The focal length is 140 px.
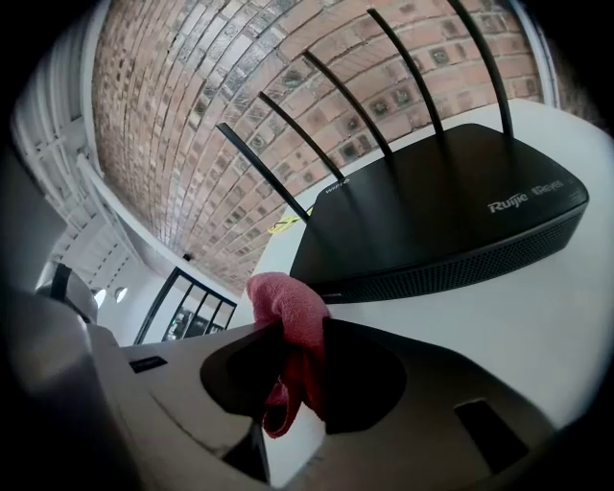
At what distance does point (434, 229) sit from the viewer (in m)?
0.07

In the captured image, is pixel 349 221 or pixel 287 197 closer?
pixel 349 221

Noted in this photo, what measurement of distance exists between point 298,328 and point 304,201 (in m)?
0.37

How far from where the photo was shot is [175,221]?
34.19 inches

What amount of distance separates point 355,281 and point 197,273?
1527 millimetres

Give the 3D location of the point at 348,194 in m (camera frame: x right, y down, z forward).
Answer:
(0.052, -0.064, 0.168)

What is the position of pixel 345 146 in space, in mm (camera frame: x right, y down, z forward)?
(110, -276, 346)

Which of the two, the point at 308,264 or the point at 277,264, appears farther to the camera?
the point at 277,264

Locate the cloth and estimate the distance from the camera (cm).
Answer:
(285, 305), 9.7 cm

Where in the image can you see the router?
[451,211]

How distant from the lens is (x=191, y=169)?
1.656 ft

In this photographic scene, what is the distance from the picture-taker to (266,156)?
16.50 inches

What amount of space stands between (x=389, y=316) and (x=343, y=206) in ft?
0.39

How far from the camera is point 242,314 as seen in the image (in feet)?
0.80

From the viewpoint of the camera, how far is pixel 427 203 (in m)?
0.09

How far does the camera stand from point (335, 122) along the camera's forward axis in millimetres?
305

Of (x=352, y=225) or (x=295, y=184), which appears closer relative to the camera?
(x=352, y=225)

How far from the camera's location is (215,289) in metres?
1.28

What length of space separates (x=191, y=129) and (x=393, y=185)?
680mm
